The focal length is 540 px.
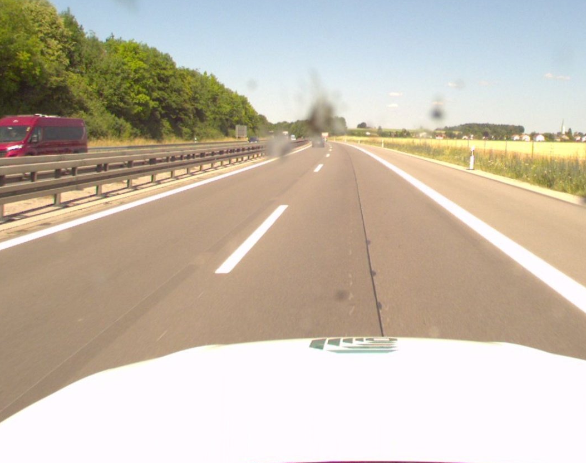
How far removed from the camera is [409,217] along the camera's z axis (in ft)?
32.5

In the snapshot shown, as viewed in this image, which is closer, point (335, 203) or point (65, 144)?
point (335, 203)

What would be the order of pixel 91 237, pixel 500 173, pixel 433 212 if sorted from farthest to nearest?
pixel 500 173
pixel 433 212
pixel 91 237

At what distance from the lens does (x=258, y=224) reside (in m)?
9.78

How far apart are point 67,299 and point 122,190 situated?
10893 millimetres

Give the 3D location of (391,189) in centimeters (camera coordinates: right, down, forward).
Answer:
(283, -118, 1501)

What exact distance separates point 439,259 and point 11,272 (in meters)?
5.02

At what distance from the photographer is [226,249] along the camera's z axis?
7.67 metres

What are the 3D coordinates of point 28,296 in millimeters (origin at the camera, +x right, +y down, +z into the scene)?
(-2542, 575, 5774)

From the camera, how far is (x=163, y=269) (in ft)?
22.0

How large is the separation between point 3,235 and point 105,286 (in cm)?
441

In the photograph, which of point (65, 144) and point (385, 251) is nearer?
point (385, 251)

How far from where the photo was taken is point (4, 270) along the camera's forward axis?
7.00 metres

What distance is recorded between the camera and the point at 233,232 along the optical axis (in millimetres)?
8965

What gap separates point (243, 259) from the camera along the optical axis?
702 cm

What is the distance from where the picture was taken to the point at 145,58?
63.5 m

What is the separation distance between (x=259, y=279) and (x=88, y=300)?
65.4 inches

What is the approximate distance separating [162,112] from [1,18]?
1476 inches

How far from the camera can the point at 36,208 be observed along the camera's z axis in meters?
12.2

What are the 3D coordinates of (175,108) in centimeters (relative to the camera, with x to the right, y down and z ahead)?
(-1683, -1784, 7875)

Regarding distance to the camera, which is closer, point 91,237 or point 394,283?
point 394,283

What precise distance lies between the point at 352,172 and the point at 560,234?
14332 millimetres

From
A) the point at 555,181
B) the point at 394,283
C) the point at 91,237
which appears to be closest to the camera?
the point at 394,283
